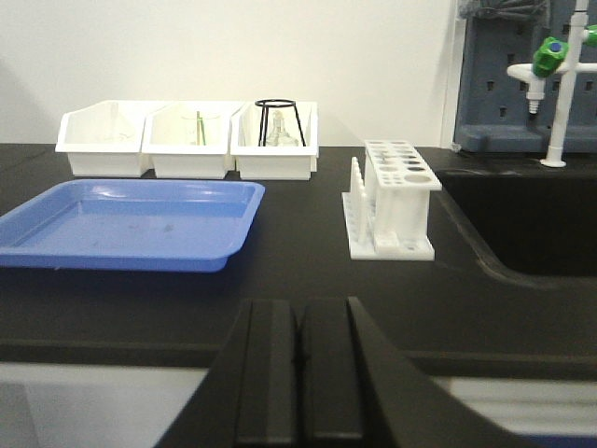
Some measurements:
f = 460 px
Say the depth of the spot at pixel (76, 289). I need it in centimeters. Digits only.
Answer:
49.8
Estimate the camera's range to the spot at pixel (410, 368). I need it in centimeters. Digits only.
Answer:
8.8
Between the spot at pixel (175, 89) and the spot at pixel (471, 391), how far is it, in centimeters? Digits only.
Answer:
90.1
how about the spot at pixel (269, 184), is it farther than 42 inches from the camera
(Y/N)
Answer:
N.
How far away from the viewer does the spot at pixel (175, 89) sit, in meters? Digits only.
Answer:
1.075
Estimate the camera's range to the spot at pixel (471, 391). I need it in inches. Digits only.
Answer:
16.6
